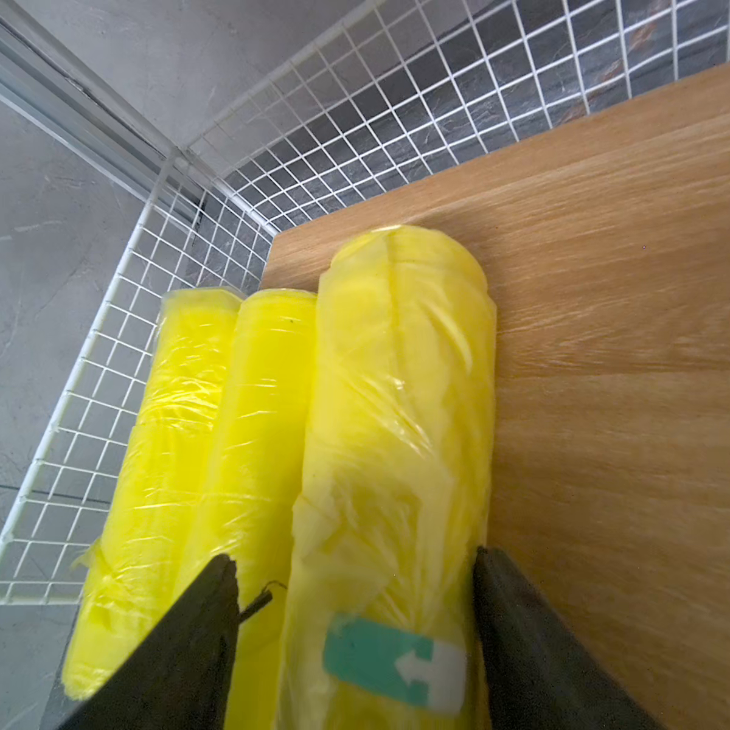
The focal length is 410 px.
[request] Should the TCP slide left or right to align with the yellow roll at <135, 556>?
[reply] Left.
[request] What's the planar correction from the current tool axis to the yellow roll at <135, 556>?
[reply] Left 0.072 metres; down 0.028 metres.
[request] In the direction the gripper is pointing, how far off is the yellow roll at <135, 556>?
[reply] About 0.028 metres.
